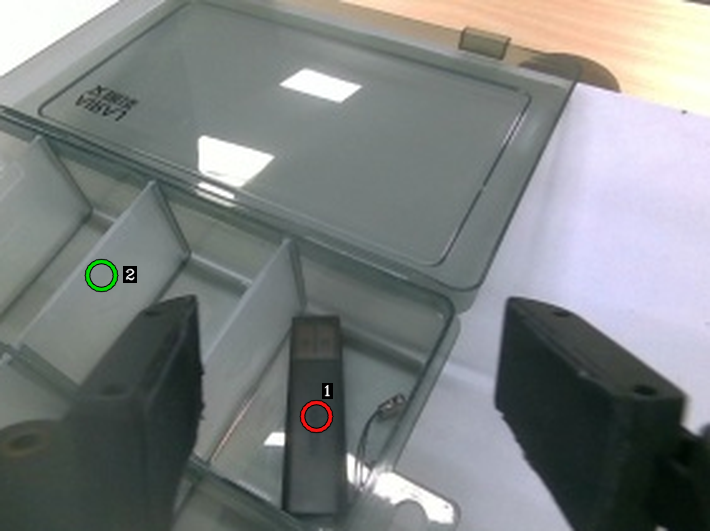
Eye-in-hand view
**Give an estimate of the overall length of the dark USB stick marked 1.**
6.0 cm

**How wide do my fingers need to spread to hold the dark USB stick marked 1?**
1.6 cm

